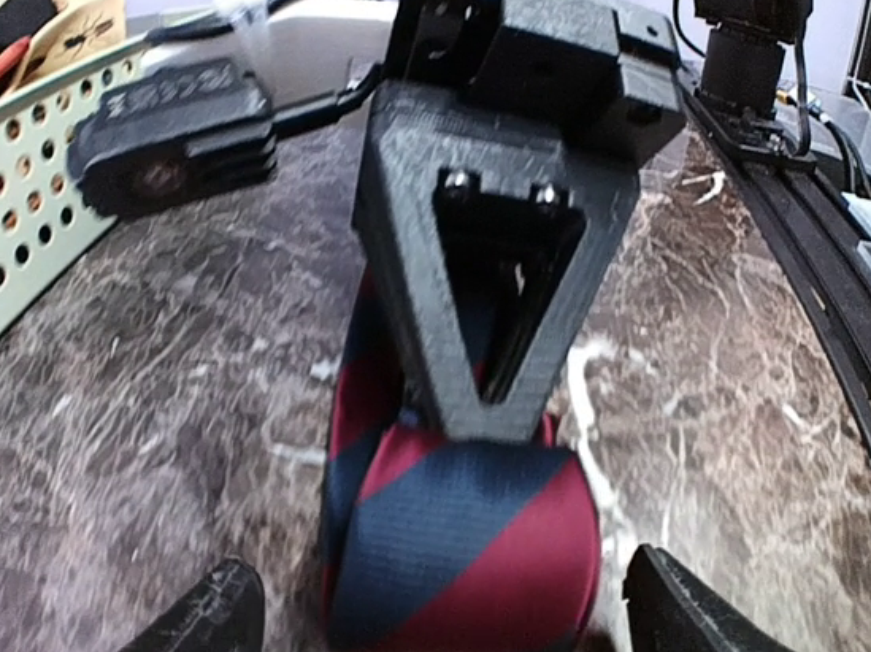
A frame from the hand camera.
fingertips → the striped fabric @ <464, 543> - 1.6 cm.
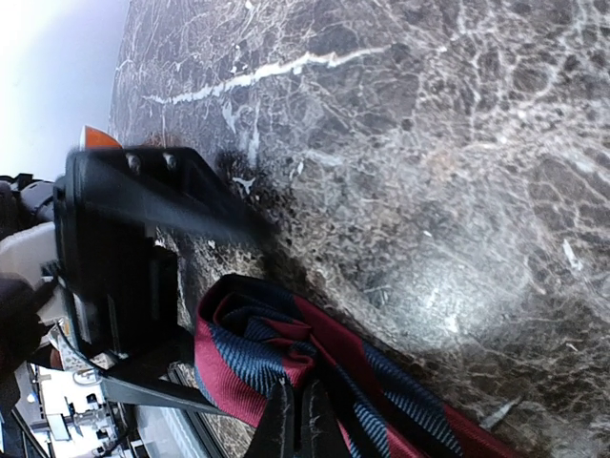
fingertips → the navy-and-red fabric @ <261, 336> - 2.2 cm.
